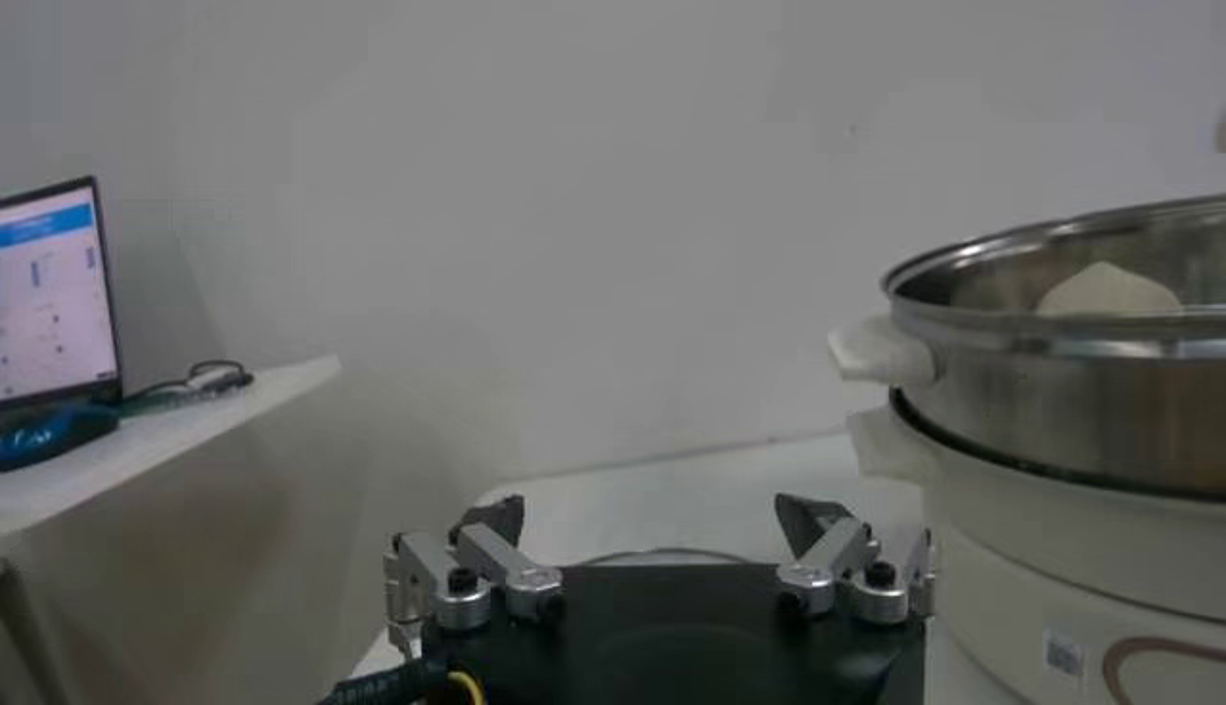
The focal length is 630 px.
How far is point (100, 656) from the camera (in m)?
0.971
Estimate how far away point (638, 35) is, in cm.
64.3
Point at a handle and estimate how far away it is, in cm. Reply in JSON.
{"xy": [878, 353], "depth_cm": 33.3}
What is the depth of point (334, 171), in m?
0.726
